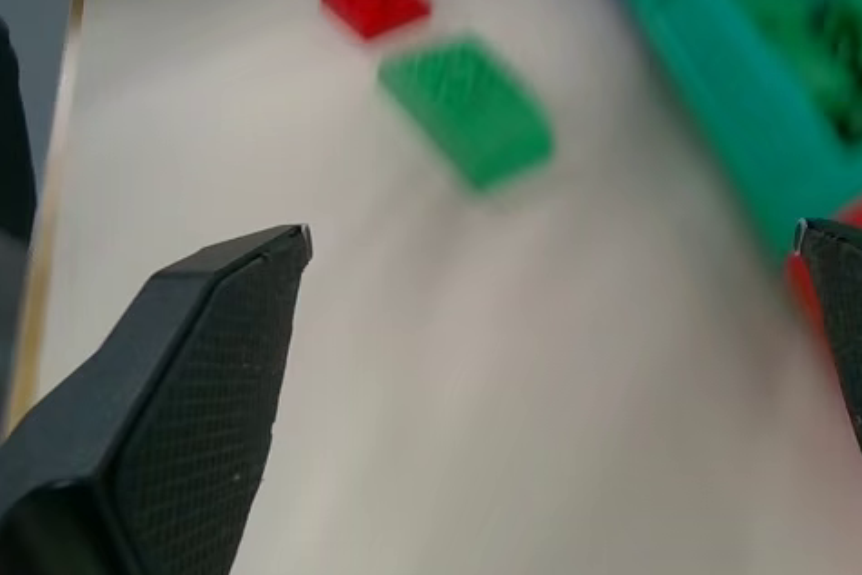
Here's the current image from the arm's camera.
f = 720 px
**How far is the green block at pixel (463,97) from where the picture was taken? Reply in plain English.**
Its depth is about 9.4 inches.

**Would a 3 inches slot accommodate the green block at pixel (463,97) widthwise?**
yes

